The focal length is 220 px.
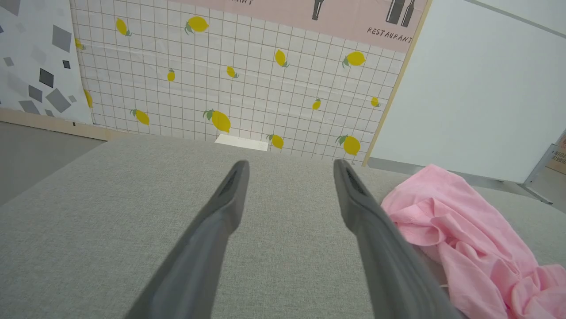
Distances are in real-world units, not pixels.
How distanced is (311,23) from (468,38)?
72.9 cm

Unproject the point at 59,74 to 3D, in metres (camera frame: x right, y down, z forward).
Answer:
(-0.921, -0.319, 0.872)

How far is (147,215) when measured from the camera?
26.1cm

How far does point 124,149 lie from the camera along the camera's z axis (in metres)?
0.385

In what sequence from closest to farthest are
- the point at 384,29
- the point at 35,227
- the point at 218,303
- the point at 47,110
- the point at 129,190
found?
the point at 218,303 → the point at 35,227 → the point at 129,190 → the point at 384,29 → the point at 47,110

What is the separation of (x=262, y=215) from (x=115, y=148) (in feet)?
0.982

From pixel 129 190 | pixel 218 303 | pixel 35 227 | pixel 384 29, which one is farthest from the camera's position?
pixel 384 29

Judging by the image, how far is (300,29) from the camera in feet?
2.607

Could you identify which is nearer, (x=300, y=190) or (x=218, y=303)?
(x=218, y=303)

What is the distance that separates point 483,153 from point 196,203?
1.538 metres

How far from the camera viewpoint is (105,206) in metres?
0.263

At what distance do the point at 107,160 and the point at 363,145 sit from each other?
923 mm

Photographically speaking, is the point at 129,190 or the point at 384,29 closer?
the point at 129,190

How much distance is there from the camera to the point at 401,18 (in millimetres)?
772

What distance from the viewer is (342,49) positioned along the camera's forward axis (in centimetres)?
82.1

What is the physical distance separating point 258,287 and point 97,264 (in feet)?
0.506

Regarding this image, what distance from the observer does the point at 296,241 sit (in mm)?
260

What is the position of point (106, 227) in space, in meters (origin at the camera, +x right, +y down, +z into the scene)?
(-0.194, 0.085, 0.238)

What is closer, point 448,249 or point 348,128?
point 448,249

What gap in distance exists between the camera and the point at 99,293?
0.589 feet

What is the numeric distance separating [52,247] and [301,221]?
268mm

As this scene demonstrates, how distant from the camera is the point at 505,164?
3.973ft

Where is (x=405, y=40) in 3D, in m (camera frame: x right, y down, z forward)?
(0.466, -0.413, 0.802)
